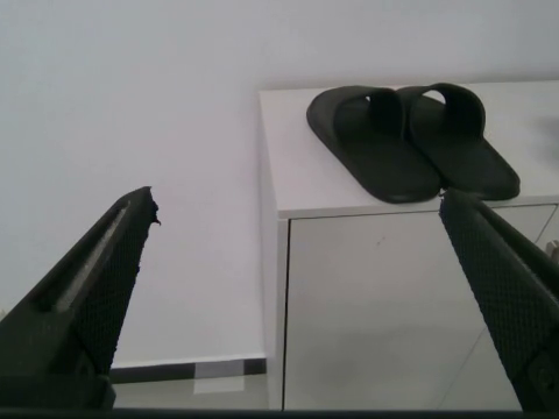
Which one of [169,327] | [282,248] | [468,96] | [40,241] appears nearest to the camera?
[282,248]

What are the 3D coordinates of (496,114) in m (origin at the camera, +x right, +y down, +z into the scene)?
(0.296, -0.130, 0.520)

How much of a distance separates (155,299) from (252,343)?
293mm

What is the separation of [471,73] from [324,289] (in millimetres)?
462

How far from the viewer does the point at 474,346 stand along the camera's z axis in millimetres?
532

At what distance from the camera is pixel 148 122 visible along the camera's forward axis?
59.2cm

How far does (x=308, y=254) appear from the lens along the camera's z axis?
0.361 m

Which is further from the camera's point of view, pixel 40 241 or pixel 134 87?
pixel 40 241

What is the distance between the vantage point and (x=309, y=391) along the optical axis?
55.3 centimetres

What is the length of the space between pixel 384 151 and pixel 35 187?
57.7cm

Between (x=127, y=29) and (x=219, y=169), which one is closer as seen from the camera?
(x=127, y=29)

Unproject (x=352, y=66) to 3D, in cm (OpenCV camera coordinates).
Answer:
(11.2, -22.1, 58.8)

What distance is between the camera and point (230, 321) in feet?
2.971

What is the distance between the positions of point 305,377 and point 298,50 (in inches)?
18.63

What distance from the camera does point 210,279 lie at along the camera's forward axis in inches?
31.78

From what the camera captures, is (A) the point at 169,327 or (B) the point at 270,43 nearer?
(B) the point at 270,43

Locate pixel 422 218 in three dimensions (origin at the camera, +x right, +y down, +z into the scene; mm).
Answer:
(134, 8, 358)

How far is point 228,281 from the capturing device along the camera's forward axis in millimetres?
814

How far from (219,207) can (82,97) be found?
0.940 feet

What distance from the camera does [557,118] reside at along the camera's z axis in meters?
0.524

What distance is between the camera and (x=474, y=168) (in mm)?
373

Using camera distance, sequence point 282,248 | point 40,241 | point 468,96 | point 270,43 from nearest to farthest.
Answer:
point 282,248, point 468,96, point 270,43, point 40,241

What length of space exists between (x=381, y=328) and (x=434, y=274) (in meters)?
0.104
